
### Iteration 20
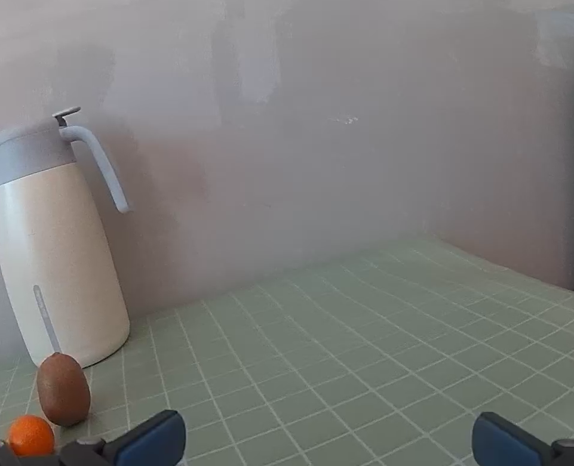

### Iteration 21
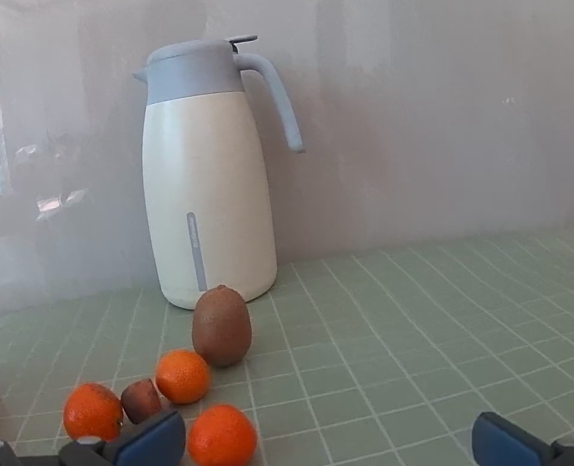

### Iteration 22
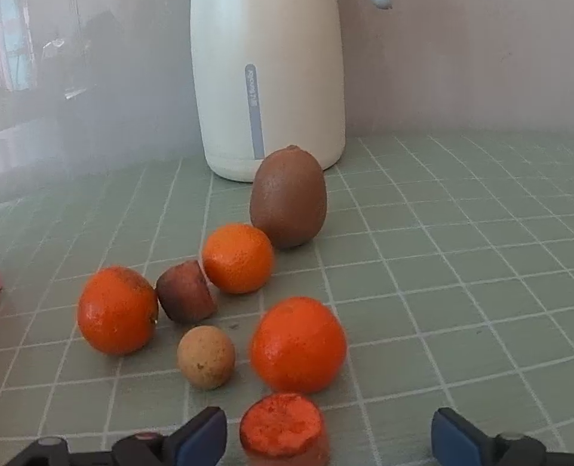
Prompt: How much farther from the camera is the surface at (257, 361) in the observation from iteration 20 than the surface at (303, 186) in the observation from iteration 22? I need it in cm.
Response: 13.3 centimeters

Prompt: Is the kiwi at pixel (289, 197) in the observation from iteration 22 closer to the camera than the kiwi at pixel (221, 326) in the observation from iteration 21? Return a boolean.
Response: true

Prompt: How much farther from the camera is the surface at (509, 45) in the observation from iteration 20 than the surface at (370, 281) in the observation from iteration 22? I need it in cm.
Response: 46.7 centimeters

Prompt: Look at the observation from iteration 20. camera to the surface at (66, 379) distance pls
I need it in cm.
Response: 31.2 centimeters

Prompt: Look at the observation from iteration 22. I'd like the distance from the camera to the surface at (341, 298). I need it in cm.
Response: 22.8 centimeters

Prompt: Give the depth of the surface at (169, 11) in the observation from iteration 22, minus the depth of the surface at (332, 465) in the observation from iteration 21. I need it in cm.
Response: 18.9 centimeters

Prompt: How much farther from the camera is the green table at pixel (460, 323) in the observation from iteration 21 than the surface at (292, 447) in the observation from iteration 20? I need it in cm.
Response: 9.3 centimeters

